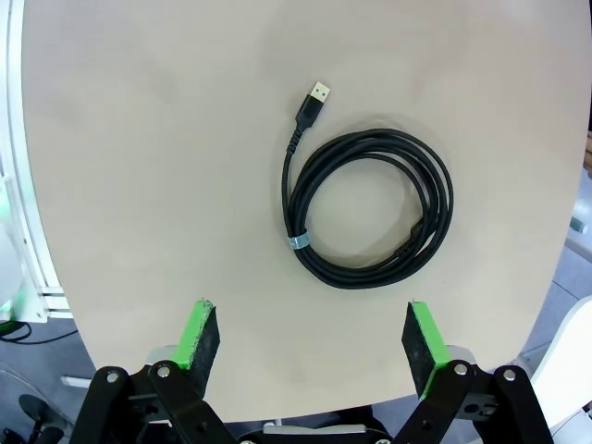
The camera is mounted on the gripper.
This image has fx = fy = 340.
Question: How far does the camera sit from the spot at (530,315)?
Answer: The spot at (530,315) sits about 38.8 cm away.

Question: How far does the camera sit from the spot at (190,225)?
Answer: The spot at (190,225) sits about 26.1 cm away.

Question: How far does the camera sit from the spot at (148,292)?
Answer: The spot at (148,292) sits about 28.0 cm away.

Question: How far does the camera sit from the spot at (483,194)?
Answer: The spot at (483,194) sits about 29.3 cm away.

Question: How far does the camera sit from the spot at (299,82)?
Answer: The spot at (299,82) sits about 23.1 cm away.

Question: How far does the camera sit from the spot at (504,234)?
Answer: The spot at (504,234) sits about 31.7 cm away.

